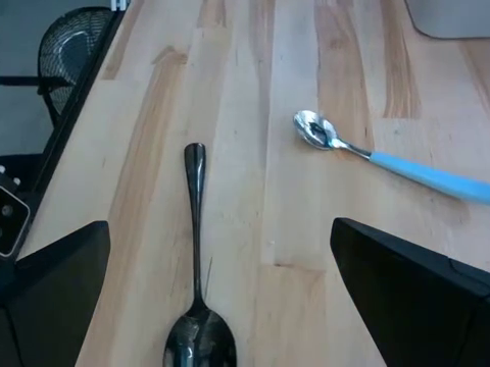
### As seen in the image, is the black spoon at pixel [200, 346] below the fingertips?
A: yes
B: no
A

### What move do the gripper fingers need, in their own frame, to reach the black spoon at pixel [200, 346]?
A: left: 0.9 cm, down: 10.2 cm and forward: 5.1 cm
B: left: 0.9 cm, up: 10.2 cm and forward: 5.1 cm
A

